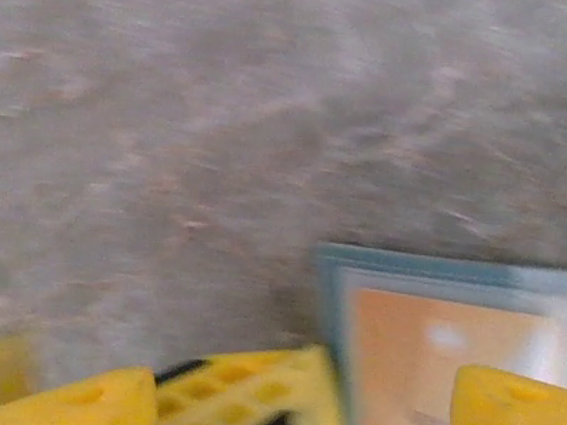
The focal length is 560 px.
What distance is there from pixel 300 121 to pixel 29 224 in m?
0.15

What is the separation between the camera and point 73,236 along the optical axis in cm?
23.7

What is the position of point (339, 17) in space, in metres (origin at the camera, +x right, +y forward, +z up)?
(0.015, 0.143, 0.051)

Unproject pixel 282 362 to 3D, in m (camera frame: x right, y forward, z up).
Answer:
(0.000, 0.167, -0.044)

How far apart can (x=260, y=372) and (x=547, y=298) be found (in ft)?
0.26

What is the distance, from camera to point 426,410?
0.16 meters

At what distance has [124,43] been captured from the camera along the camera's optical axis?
18.8 centimetres

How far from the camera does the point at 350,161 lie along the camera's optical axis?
0.15 metres

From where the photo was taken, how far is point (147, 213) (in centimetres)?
20.7

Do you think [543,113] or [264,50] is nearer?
[543,113]

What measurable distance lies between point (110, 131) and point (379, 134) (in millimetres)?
106

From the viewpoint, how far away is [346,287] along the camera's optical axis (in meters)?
0.17

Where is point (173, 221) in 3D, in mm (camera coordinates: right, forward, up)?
(-39, 200, -3)

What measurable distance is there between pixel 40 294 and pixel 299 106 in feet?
0.57

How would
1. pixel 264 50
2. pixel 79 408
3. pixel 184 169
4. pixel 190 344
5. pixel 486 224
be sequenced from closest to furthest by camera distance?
1. pixel 79 408
2. pixel 486 224
3. pixel 264 50
4. pixel 184 169
5. pixel 190 344

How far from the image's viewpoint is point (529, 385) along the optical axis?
82 mm

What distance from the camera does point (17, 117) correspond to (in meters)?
0.23

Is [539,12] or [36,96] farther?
[36,96]

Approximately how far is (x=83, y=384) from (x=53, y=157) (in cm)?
16.4

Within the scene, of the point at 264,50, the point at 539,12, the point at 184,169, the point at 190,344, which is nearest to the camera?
the point at 539,12

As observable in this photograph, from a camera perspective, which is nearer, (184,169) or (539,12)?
(539,12)

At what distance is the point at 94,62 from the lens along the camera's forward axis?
19.9 cm

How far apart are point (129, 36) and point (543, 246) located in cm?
14.3
